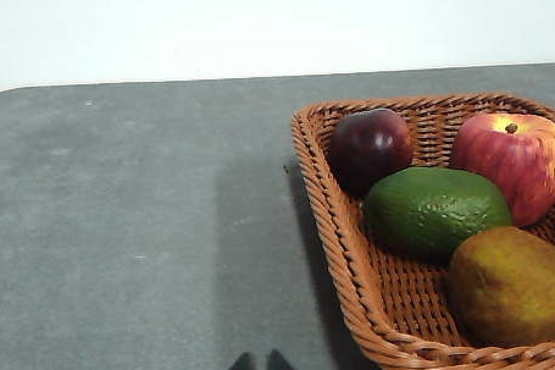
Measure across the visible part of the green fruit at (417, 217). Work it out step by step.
Physical size ≈ 7.2 cm
Edges: (378, 241), (486, 178)
Apparent size = √((486 − 378)² + (241 − 178)²) = 125 px
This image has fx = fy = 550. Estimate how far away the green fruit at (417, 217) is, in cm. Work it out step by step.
Depth = focal length × physical size ÷ apparent size = 550 × 7.2 ÷ 125 = 31.7 cm
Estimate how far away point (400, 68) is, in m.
0.710
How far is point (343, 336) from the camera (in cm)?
30.1
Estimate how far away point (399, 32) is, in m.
0.684
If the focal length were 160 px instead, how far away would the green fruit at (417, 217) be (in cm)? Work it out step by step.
Depth = focal length × physical size ÷ apparent size = 160 × 7.2 ÷ 125 = 9.2 cm
